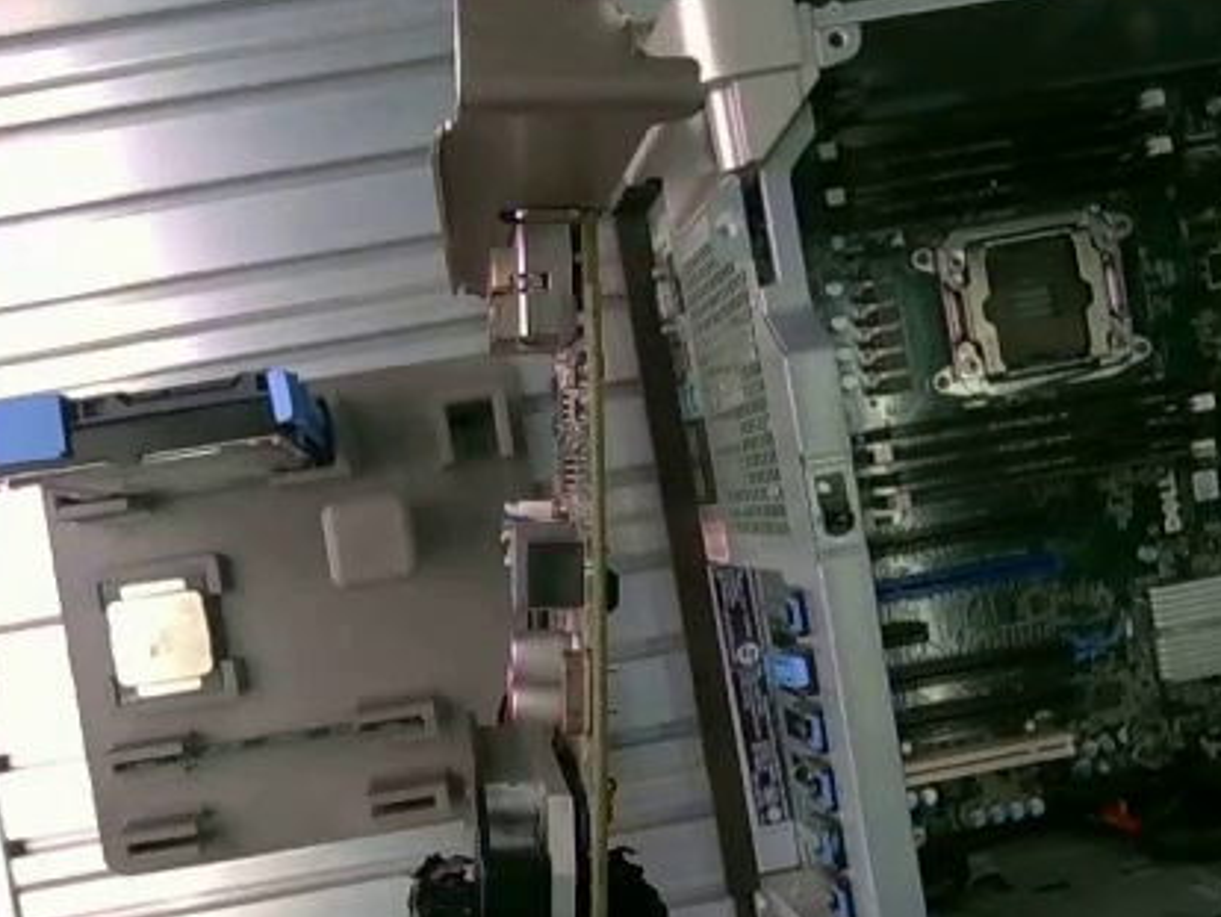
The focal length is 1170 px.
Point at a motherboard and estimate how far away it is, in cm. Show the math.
Pixel: (1086, 319)
Edges: (1049, 111), (1153, 763)
Size in pixels = sqrt((1153 - 1049)**2 + (763 - 111)**2) = 660 px
Actual size ~ 30.1 cm
Distance from the camera = focal length * actual size / size in pixels = 1170 * 30.1 / 660 = 53.4 cm
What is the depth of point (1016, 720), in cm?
52.8
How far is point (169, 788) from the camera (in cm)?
52.3
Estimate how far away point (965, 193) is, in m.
0.517
